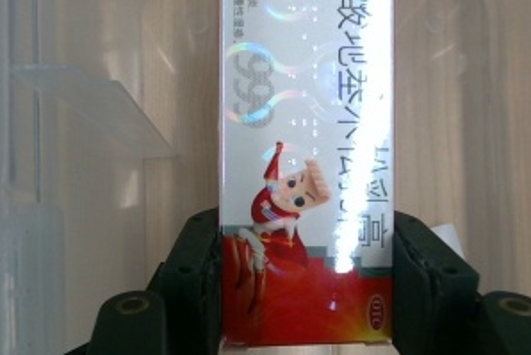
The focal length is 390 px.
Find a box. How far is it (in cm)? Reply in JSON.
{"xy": [307, 49], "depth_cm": 8.9}
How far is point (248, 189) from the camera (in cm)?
8.9
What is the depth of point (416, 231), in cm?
9.0
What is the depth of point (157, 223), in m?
0.187
